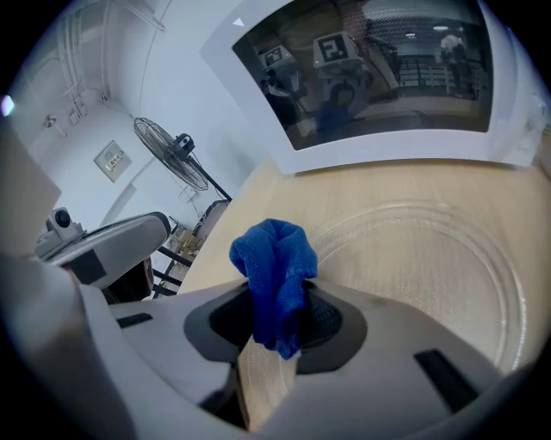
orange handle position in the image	not found
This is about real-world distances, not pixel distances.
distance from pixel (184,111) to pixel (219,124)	50 cm
